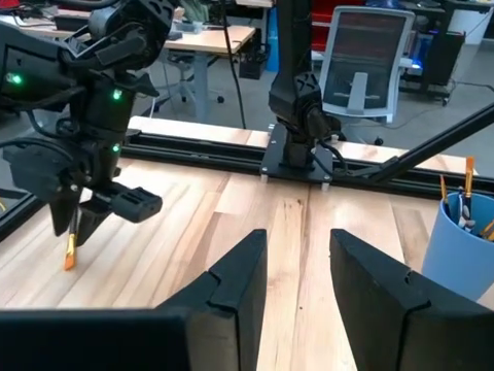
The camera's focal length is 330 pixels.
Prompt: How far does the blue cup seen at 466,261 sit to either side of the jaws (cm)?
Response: 18 cm right.

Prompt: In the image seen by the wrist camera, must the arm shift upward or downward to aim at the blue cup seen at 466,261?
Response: Down.

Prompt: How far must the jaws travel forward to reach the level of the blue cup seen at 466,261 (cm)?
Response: 19 cm.

